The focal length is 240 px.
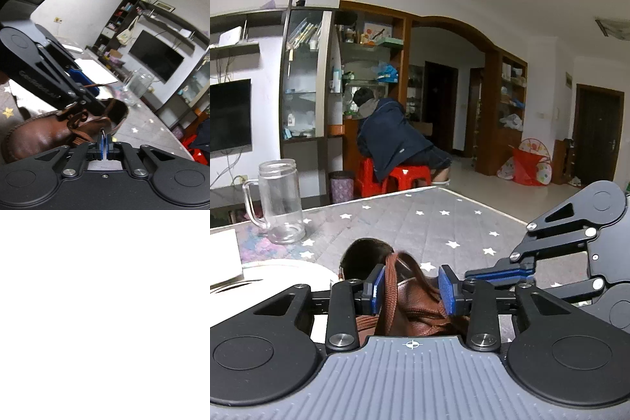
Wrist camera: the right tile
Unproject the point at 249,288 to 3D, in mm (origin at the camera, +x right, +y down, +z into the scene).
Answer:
(-238, 110, 264)

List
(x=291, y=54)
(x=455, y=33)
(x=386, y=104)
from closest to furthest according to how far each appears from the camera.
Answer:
(x=291, y=54) → (x=386, y=104) → (x=455, y=33)

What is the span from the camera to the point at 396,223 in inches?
19.49

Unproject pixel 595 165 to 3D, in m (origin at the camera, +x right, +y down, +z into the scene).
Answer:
(3.244, -0.829, 3.544)

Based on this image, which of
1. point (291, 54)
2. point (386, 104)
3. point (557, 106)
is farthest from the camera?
point (557, 106)

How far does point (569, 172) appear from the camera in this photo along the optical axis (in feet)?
12.268

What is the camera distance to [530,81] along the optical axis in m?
3.543

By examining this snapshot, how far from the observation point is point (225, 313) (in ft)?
0.690

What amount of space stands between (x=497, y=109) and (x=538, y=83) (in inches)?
41.59

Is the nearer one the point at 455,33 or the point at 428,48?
the point at 455,33

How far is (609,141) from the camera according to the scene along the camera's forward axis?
10.697 feet

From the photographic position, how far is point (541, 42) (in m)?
3.138

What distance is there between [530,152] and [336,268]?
12.610 feet

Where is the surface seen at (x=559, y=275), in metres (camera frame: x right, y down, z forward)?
(0.236, 0.110, 0.349)

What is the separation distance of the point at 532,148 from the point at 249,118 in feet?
13.281

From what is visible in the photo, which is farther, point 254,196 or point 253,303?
point 254,196

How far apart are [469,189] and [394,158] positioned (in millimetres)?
1415

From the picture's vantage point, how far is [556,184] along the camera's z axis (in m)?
3.687

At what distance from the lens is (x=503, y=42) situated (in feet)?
9.854

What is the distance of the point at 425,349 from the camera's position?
0.056 meters

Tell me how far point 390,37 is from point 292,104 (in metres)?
1.361

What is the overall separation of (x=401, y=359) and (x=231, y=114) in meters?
2.348

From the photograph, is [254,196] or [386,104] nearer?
[254,196]
